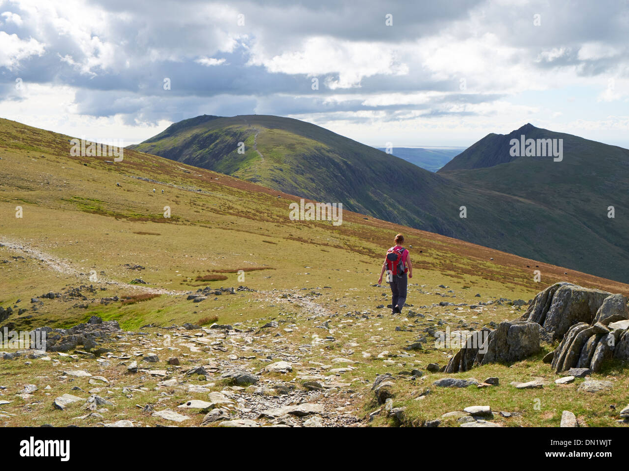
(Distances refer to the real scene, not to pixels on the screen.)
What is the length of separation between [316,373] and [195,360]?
559 cm

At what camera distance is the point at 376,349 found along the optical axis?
64.7ft

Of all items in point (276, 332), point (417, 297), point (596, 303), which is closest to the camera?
point (596, 303)

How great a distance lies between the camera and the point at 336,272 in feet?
173

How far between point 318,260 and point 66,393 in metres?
51.3

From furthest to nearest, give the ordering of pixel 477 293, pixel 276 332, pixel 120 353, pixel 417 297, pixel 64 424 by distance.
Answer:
pixel 477 293 → pixel 417 297 → pixel 276 332 → pixel 120 353 → pixel 64 424

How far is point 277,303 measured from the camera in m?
31.5

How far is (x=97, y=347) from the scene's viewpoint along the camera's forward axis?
18.6 m

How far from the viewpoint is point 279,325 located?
996 inches

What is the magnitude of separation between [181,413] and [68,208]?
260 ft

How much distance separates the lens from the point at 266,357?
18.6m

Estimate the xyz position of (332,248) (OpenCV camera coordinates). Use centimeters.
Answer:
(354, 255, 7874)

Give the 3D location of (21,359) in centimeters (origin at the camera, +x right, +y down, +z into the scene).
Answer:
(-1156, 491, 1611)

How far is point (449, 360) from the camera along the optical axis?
52.2 ft

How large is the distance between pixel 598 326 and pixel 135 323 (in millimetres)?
27984

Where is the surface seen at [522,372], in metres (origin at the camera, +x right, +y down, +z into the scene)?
(6.52, 4.30, 12.75)

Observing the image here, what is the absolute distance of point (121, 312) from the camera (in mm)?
32264

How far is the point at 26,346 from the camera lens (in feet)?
63.0

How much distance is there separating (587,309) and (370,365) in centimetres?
839

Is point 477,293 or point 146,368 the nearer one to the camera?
point 146,368

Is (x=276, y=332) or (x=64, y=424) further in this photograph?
(x=276, y=332)

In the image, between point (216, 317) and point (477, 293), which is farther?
point (477, 293)

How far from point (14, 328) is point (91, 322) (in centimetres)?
818
